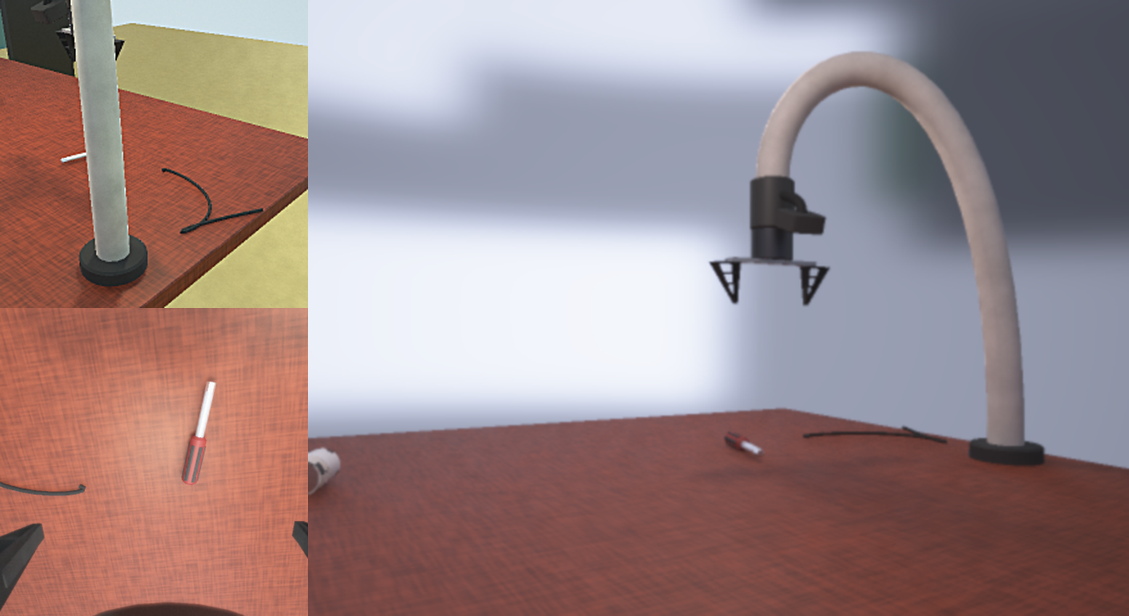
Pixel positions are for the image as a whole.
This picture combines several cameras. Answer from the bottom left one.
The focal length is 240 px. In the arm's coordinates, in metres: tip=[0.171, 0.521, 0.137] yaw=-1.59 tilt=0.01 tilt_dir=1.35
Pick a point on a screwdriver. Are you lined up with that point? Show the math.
Screwdriver: at (198, 440)
Going straight down, the gripper lands at: (167, 432)
Error right in the picture ≈ 0.033 m
Error up in the picture ≈ -0.005 m
Picture right, in the arm's axes = (cos(yaw), sin(yaw)) = (cos(-1.59), sin(-1.59)) = (-0.019, -1.000)
Picture up, in the arm's axes = (-sin(yaw), cos(yaw)) = (1.000, -0.019)
Move = error right × picture right + error up × picture up = 0.033 × (-0.019, -1.000) + (-0.005) × (1.000, -0.019) = (-0.006, -0.033) m
Target = tip + move = (0.171, 0.521) + (-0.006, -0.033) = (0.165, 0.488) m
Distance to move = √((-0.006)² + (-0.033)²) = 0.034 m
Lined up (within 0.02 m)? 0.034 ≥ 0.02, so no
